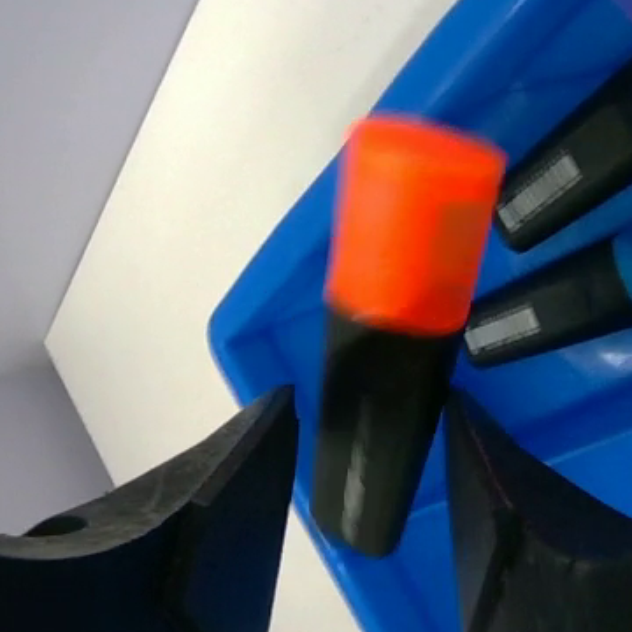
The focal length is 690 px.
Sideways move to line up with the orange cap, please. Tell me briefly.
About 1.0 cm right.
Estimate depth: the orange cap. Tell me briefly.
Maybe 10.6 cm.
